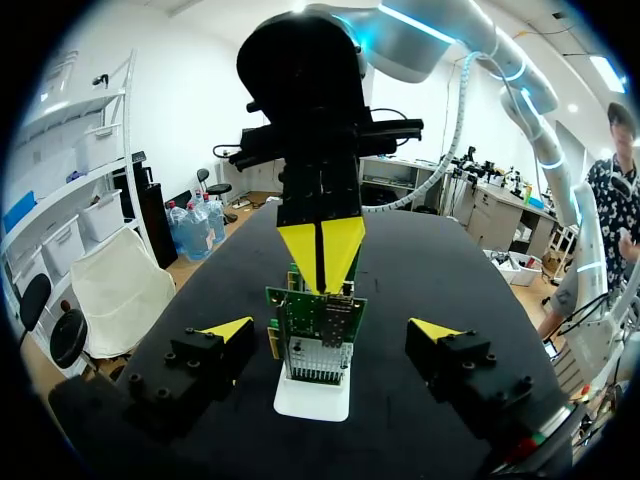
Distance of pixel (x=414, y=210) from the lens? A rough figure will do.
roughly 268 centimetres
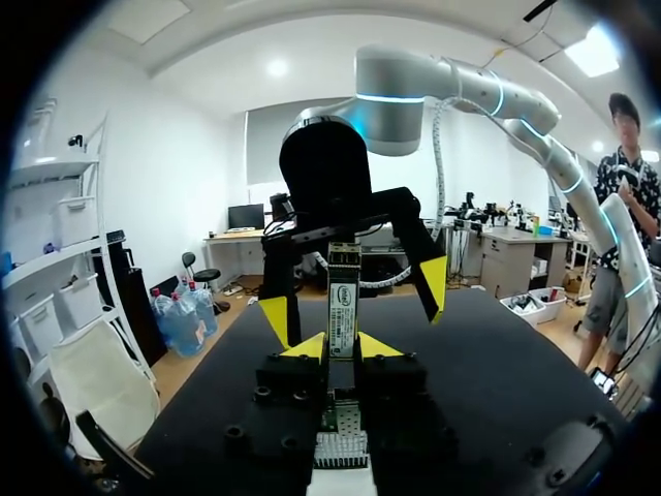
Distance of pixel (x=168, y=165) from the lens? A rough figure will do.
roughly 164 centimetres
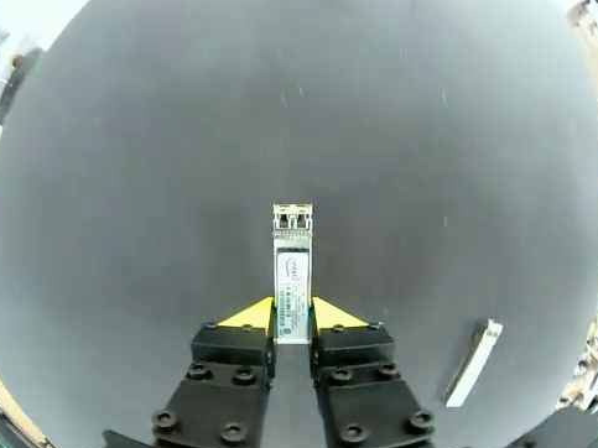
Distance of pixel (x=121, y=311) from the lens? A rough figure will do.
roughly 12 centimetres
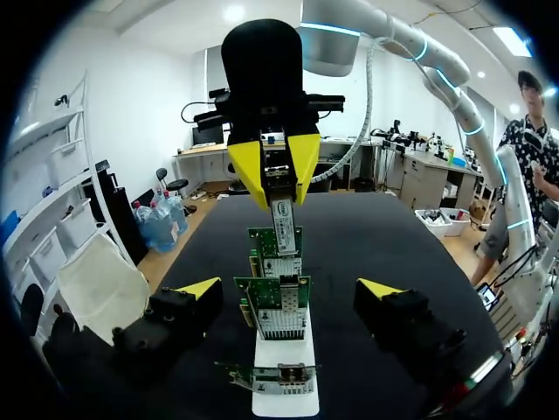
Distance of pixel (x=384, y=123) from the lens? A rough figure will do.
roughly 241 centimetres
